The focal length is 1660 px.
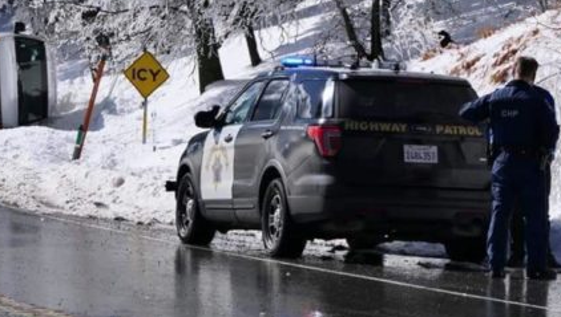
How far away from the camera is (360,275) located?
44.1 feet

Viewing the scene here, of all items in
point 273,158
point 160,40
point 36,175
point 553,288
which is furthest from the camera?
point 160,40

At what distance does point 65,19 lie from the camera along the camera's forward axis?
3673 cm

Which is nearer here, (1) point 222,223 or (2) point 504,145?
(2) point 504,145

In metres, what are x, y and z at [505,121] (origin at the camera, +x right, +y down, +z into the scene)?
(1.83, -0.30, 13.43)

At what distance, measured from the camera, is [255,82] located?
54.0ft

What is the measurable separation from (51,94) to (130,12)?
10553 mm

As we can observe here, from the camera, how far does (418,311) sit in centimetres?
1083

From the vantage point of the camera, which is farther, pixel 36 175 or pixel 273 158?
pixel 36 175

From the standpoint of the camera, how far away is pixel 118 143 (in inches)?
1273

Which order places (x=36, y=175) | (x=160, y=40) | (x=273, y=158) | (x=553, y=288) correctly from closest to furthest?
(x=553, y=288) < (x=273, y=158) < (x=36, y=175) < (x=160, y=40)

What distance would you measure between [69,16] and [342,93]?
2274cm

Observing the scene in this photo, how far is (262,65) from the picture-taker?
4104 cm

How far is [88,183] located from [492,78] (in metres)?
6.06

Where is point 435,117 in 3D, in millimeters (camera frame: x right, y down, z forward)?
(1359, -362, 14534)

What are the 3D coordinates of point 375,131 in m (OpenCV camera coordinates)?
(0.82, -0.23, 14.38)

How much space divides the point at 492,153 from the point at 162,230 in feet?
20.6

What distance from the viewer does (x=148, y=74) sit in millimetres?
29011

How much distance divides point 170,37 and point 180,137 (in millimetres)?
2146

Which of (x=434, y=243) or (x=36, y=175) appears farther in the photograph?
(x=36, y=175)

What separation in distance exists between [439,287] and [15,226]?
7267 millimetres

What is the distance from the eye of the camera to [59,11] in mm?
36609

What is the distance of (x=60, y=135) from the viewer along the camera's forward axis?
1294 inches
